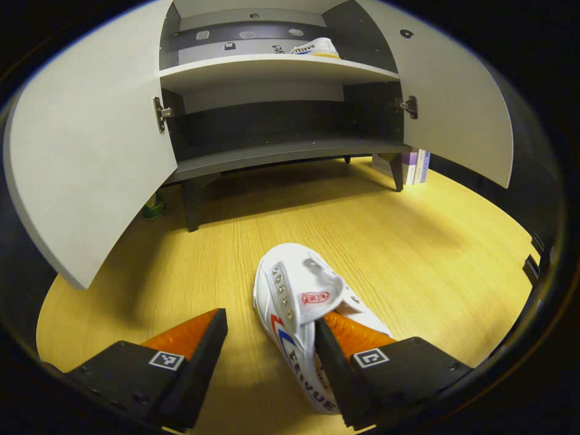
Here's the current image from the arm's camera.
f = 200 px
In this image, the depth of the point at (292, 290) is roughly 15 centimeters.
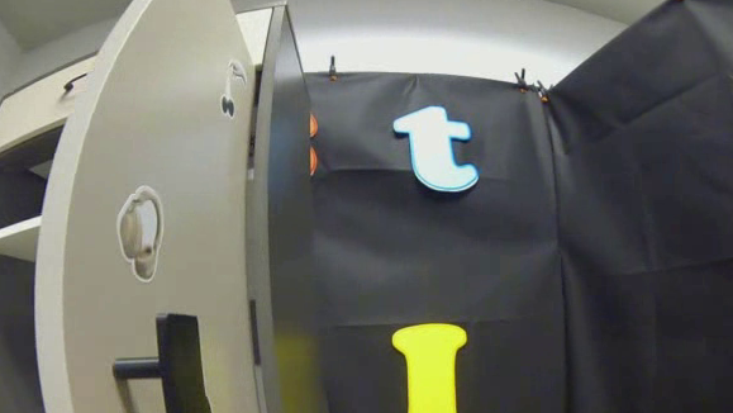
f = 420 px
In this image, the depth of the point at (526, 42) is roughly 131 centimeters.
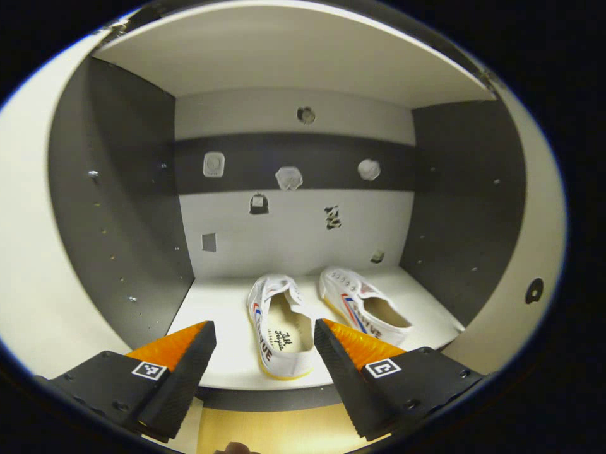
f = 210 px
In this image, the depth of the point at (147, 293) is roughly 18 centimeters.
